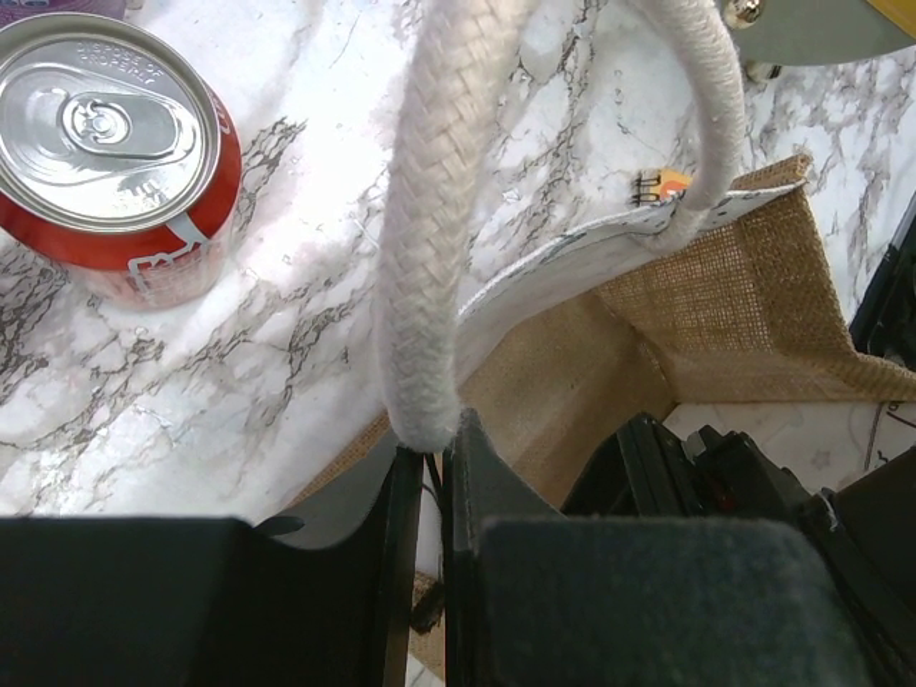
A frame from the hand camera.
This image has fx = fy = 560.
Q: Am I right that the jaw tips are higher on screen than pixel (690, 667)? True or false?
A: true
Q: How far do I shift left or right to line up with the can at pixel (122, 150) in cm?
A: 7.6 cm to the left
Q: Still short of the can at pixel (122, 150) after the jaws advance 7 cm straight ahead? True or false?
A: false
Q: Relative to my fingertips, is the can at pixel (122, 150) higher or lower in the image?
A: higher
